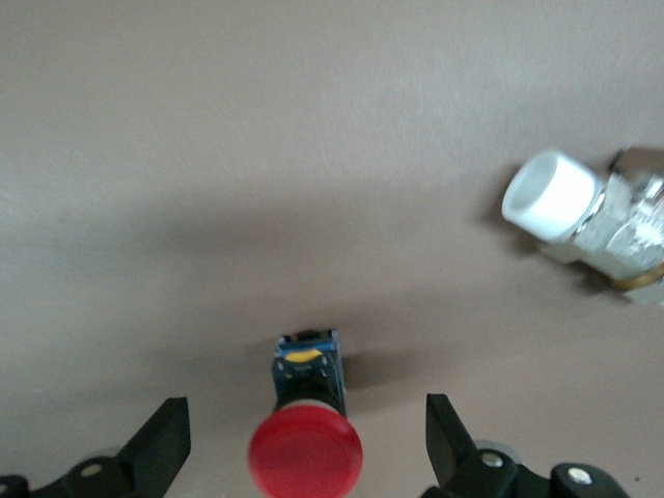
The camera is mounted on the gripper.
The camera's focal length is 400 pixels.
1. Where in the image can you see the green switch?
I'd need a view that shows the green switch, and this one doesn't.
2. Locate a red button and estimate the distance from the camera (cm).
(304, 457), 13.2 centimeters
